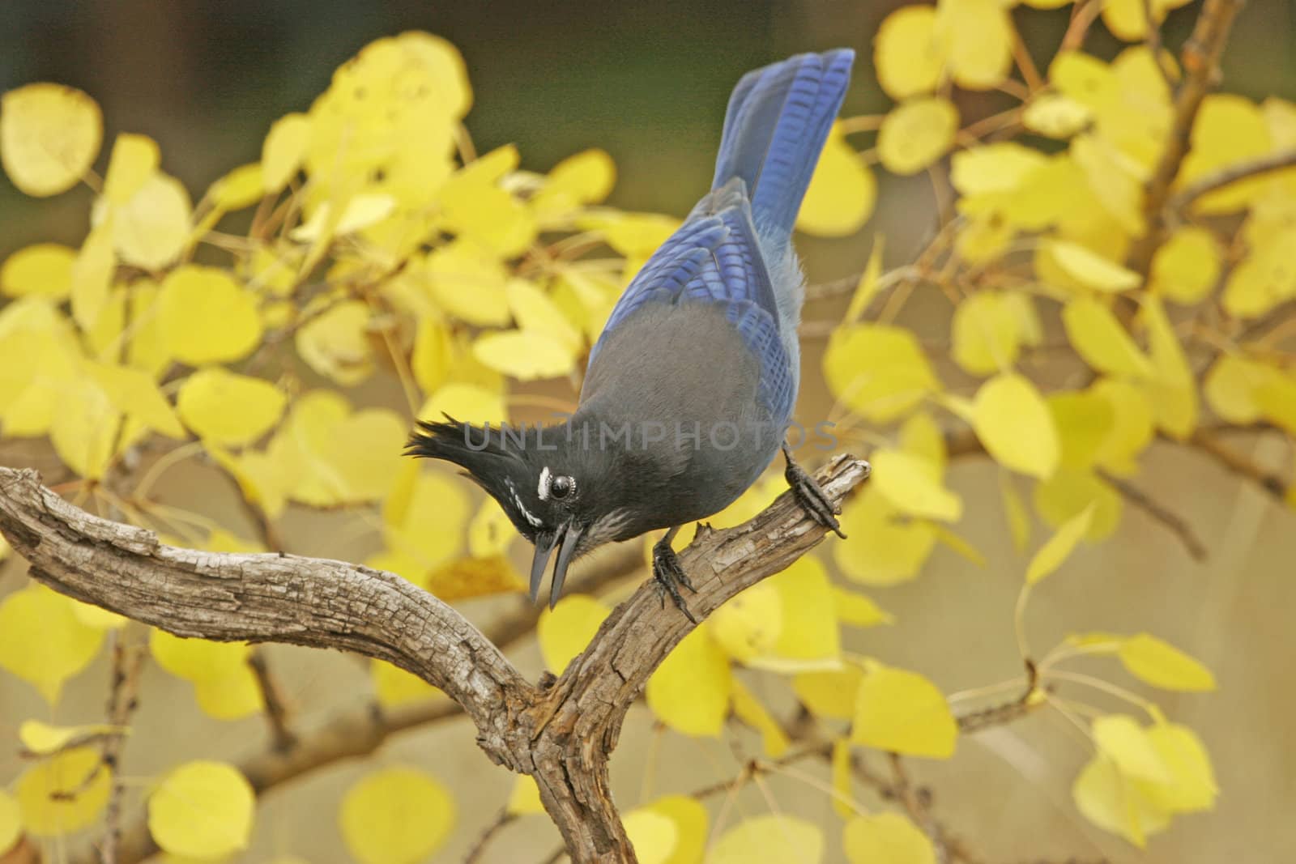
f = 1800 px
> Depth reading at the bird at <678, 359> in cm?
68.1 cm
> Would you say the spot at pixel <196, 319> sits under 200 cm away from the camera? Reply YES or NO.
YES
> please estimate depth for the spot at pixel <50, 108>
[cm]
75.0 cm
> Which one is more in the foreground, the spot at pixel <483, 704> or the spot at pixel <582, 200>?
the spot at pixel <483, 704>
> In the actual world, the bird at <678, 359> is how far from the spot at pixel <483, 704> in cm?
16.4 cm
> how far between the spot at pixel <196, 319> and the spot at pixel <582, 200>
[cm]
20.1 cm
